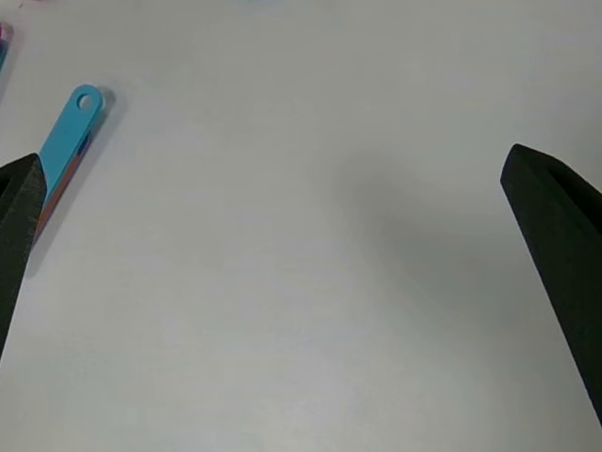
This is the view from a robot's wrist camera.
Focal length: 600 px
What is the distance between the camera and the point at (x=401, y=422)?

In camera coordinates, the point at (x=401, y=422) has a depth of 27.3 cm.

What's the camera depth reading for the point at (x=272, y=136)?

The camera is separated from the point at (x=272, y=136) by 30.5 cm.

At what distance from the camera does the point at (x=329, y=325) appear?

The point at (x=329, y=325) sits 28.5 cm from the camera.

How much farther from the viewer is the point at (x=244, y=185) than the point at (x=552, y=382)?

Relative to the camera, the point at (x=244, y=185) is deeper than the point at (x=552, y=382) by 4.0 cm.

Could you estimate how far the point at (x=428, y=197) is from the camera?

The point at (x=428, y=197) lies at roughly 28.5 cm from the camera.

How far is the point at (x=216, y=276) from where the picture was taken?

The point at (x=216, y=276) has a depth from the camera of 30.0 cm.

